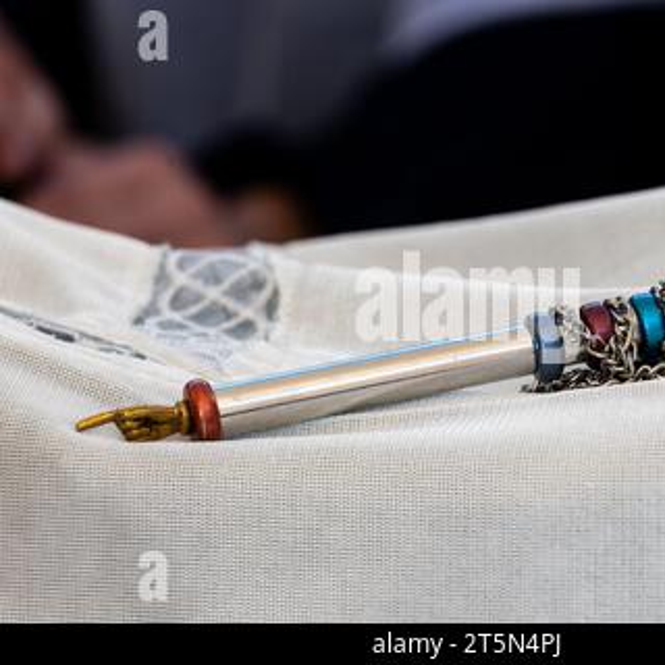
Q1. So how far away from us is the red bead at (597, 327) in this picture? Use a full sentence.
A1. Looking through the camera, the red bead at (597, 327) is about 543 millimetres away.

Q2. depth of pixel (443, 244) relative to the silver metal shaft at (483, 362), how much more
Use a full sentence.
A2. Seen from the camera, pixel (443, 244) lies further off than the silver metal shaft at (483, 362) by about 136 millimetres.

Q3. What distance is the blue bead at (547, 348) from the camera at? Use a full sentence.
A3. The blue bead at (547, 348) lies at roughly 540 millimetres from the camera.

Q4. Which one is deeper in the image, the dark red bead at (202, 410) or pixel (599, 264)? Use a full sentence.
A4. In terms of distance to the camera, between pixel (599, 264) and the dark red bead at (202, 410) the larger belongs to pixel (599, 264).

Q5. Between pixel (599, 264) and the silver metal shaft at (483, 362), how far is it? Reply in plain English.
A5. Straight-line distance, the silver metal shaft at (483, 362) to pixel (599, 264): 110 millimetres.

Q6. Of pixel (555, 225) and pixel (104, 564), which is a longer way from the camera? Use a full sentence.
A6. Of pixel (555, 225) and pixel (104, 564), the camera is farther from pixel (555, 225).

